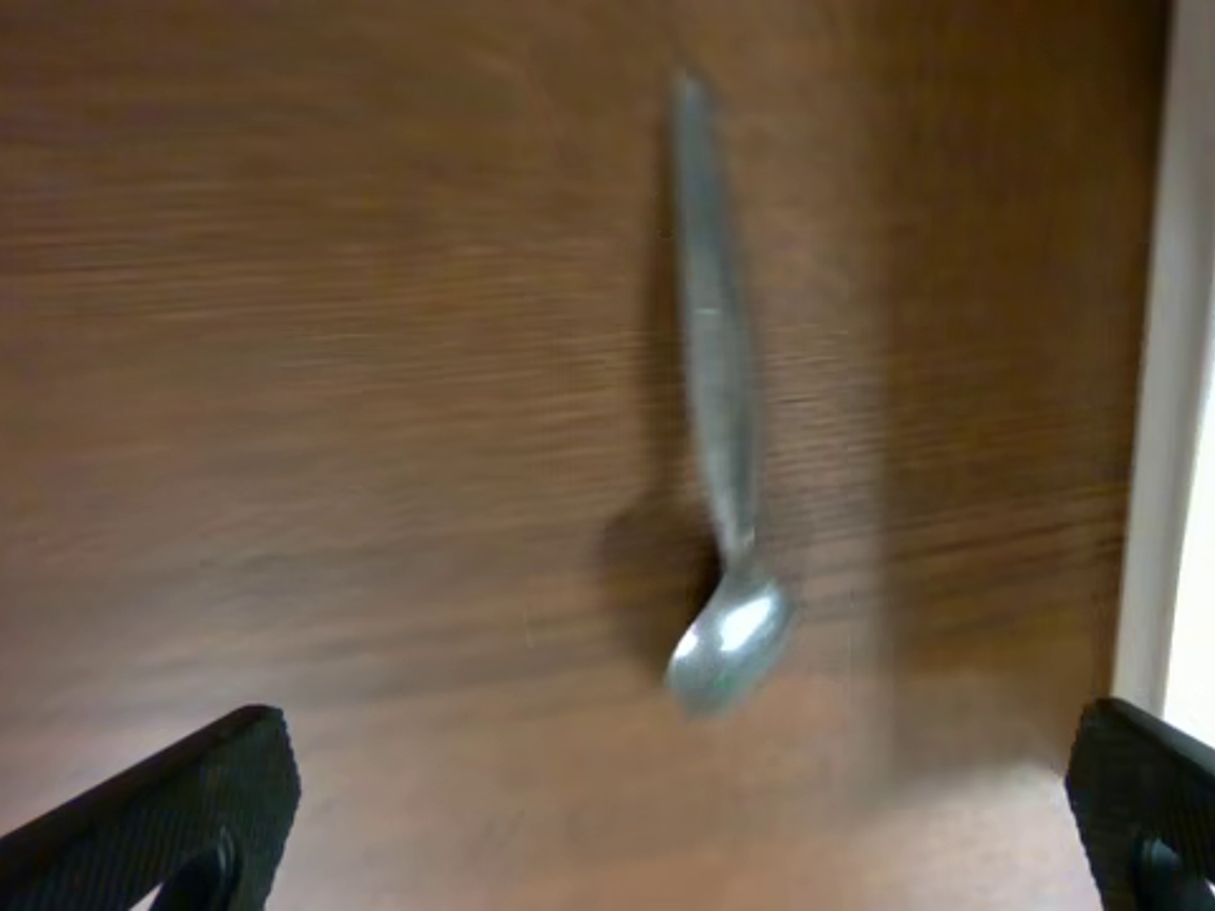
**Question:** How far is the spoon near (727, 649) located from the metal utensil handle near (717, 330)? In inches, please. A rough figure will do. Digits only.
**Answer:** 3

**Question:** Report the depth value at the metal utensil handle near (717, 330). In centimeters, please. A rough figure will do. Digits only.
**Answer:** 16

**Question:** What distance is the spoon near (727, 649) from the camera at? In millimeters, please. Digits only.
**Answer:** 179

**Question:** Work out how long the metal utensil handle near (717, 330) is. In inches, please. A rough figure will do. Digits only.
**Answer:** 4

